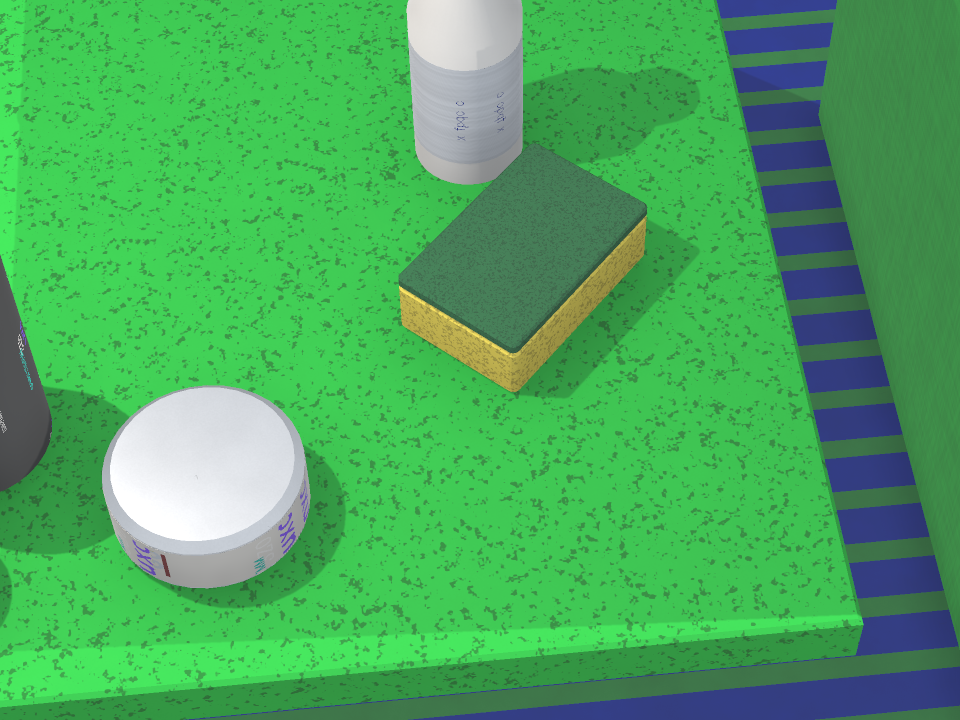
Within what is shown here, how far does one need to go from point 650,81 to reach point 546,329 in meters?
0.185

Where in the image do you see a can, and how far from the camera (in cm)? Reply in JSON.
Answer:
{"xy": [207, 486], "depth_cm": 86.4}

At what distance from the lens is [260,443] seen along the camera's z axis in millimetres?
876

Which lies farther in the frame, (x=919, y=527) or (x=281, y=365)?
(x=919, y=527)

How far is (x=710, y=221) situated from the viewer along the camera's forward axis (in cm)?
99.0

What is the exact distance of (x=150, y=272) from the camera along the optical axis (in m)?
0.977

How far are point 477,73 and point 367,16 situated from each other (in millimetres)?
149

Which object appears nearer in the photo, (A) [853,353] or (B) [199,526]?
(B) [199,526]

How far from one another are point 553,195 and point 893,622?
81.4 cm

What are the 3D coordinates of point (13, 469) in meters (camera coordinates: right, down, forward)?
(-0.200, 0.047, 0.894)

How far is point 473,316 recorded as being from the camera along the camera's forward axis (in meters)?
0.913

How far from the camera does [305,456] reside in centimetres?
91.4

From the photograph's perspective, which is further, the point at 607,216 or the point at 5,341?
the point at 607,216

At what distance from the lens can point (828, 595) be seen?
0.868 metres

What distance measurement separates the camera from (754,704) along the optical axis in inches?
63.66

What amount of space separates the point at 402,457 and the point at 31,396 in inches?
6.33

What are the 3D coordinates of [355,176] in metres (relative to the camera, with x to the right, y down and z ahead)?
(-0.060, -0.089, 1.011)

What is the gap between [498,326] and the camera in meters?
0.910
